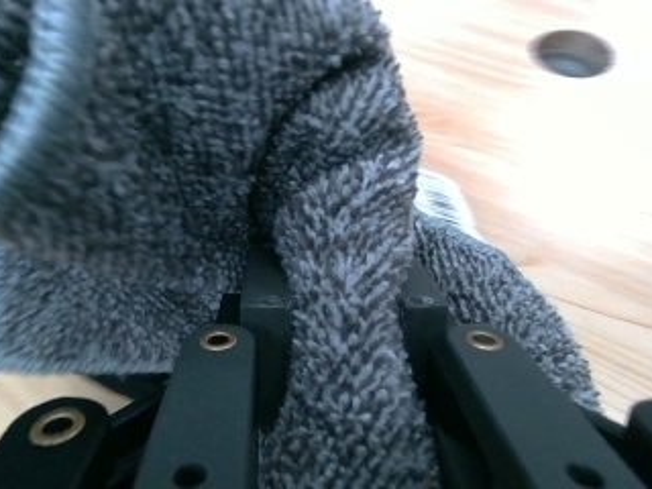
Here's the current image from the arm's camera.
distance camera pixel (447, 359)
around 73 millimeters
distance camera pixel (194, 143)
around 83 millimeters
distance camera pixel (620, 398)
around 192 millimeters
